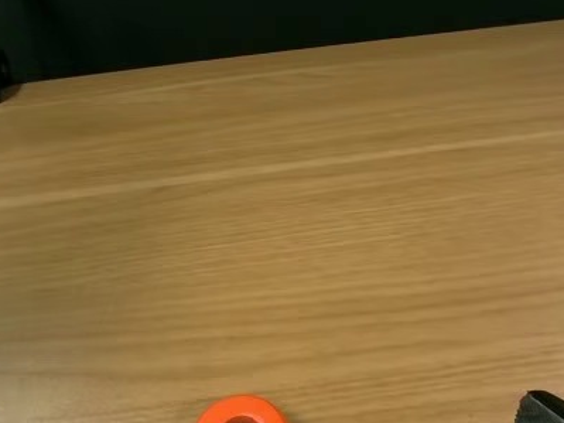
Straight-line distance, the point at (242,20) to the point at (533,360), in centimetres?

52.8 cm

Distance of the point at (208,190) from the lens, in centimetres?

39.8 cm

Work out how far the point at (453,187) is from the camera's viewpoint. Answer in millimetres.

385 mm

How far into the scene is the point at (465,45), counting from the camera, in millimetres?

583 mm

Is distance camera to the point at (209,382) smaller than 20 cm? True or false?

false

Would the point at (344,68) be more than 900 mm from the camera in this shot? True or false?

false

